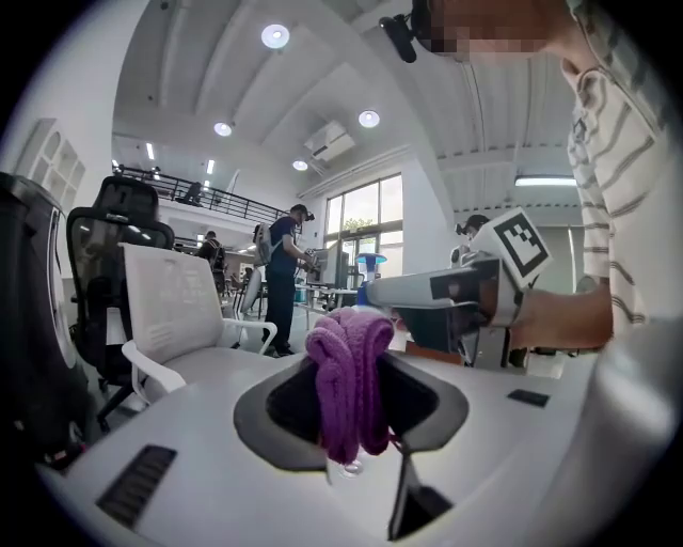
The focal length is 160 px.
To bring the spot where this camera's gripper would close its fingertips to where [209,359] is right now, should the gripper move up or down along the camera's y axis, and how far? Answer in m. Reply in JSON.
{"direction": "down", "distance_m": 0.326}

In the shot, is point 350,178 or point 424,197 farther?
point 350,178

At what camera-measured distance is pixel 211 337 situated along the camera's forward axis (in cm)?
62.8

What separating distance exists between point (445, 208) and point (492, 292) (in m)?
3.46

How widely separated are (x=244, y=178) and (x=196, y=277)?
6264 millimetres

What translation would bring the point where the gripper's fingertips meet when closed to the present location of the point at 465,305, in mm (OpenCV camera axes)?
(106, -22, 19)

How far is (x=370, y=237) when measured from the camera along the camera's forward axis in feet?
16.89

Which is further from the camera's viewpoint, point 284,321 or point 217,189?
point 217,189

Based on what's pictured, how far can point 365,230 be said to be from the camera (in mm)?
5277

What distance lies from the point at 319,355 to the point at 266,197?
270.84 inches

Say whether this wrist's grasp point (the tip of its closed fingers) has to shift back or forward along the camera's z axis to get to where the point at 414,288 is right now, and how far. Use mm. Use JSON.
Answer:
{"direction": "forward", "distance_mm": 24}

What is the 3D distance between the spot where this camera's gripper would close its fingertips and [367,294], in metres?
0.06

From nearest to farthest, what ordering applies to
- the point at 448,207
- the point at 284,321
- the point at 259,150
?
the point at 284,321 → the point at 448,207 → the point at 259,150

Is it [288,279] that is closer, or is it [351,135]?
[288,279]

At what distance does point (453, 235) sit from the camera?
128.18 inches

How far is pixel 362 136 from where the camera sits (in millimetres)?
4130

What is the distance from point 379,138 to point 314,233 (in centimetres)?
411.3

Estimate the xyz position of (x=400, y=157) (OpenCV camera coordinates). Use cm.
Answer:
(165.3, -336.1, 402.7)

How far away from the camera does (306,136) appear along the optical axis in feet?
14.48

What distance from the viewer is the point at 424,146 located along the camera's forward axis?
142.2cm

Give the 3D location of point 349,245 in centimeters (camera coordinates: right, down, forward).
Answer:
(17.8, -94.5, 570.4)

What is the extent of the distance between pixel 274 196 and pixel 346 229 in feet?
10.33

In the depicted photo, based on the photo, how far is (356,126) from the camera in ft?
12.49

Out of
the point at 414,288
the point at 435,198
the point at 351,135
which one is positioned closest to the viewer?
the point at 414,288

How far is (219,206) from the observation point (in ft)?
13.72

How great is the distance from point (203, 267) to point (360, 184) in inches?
231.76

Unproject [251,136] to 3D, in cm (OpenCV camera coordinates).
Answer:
(-323.1, -470.0, 413.4)
